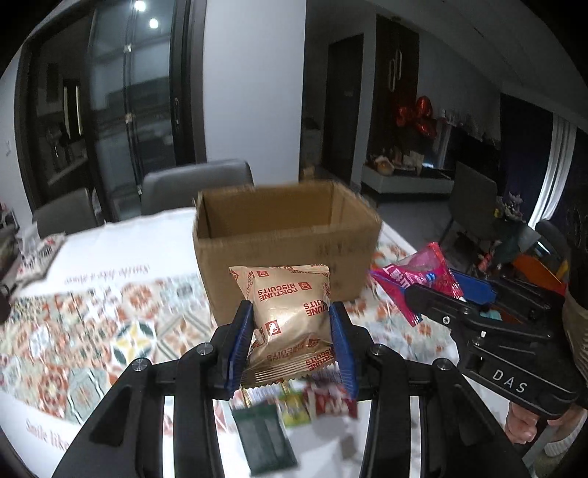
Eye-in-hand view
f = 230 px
Measured from the camera, is the point at (253, 68) farther than the point at (468, 291)?

Yes.

Does the point at (363, 97) lie beyond 500 centimeters of the camera?

No.

Estimate the camera's range to the point at (120, 323). Use cm. Just the number.

29.0

I need to know if the point at (278, 97) is closer than 200 centimeters to the camera.

Yes.

Checking: how far is the point at (378, 112) from my camera right now? Use cm. Just the number.

205.1

